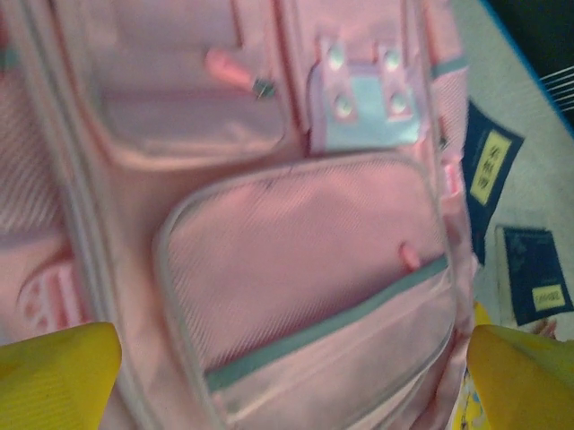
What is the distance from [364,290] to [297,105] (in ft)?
0.41

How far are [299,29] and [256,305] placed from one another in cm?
17.3

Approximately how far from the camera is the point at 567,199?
2.138 feet

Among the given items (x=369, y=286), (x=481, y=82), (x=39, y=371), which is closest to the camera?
(x=39, y=371)

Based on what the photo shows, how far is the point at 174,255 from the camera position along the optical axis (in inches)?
6.22

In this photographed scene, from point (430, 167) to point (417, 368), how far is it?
0.534 ft

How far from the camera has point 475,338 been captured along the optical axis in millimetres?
90

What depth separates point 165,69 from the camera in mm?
173

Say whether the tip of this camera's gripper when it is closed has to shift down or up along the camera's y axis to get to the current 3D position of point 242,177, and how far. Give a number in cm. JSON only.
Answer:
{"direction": "up", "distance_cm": 5.4}

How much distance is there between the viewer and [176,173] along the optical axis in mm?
169

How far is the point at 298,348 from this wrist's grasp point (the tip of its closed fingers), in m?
0.10

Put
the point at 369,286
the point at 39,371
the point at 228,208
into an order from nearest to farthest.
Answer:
the point at 39,371
the point at 228,208
the point at 369,286

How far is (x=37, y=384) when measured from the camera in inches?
2.59

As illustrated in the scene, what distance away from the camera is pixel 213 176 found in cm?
18.1

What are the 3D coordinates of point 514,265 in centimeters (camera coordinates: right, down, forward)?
(31.5, 7.1, 47.9)

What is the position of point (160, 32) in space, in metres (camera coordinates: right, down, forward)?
(-0.064, -0.092, 0.175)

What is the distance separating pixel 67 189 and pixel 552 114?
797 millimetres

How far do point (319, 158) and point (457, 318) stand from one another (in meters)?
0.18

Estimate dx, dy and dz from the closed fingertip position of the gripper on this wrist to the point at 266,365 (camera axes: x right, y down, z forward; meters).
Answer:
(-0.011, 0.040, 0.077)

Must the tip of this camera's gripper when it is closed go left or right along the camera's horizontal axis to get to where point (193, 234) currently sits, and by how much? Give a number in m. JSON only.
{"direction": "left", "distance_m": 0.046}

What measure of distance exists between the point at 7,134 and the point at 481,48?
1.846ft

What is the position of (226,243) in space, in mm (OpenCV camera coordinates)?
(-30, 14, 175)

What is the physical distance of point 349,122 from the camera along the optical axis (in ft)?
0.80

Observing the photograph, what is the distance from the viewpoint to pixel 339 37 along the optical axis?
244 millimetres

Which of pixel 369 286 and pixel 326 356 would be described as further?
pixel 369 286

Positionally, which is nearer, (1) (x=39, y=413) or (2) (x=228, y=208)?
(1) (x=39, y=413)

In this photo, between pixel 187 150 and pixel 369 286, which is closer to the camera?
pixel 187 150
